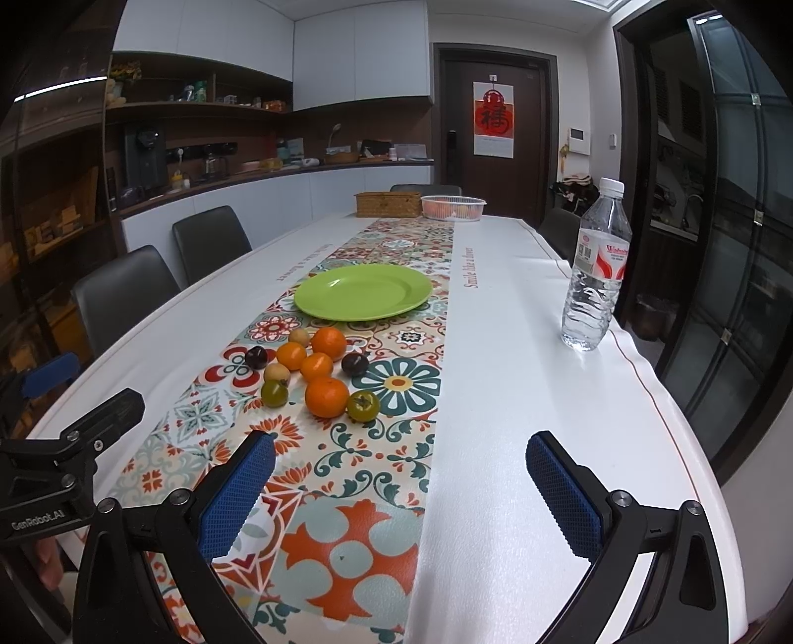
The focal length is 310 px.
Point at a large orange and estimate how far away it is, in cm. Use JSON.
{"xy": [326, 394], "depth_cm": 25.5}
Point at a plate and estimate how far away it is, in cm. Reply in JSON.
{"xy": [365, 292], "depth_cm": 49.7}
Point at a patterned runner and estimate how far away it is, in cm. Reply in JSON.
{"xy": [320, 562], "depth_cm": 15.6}
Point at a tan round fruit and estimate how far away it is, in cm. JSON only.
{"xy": [298, 336], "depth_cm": 35.7}
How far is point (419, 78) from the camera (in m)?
1.467
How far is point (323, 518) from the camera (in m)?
0.185
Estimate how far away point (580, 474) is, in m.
0.075
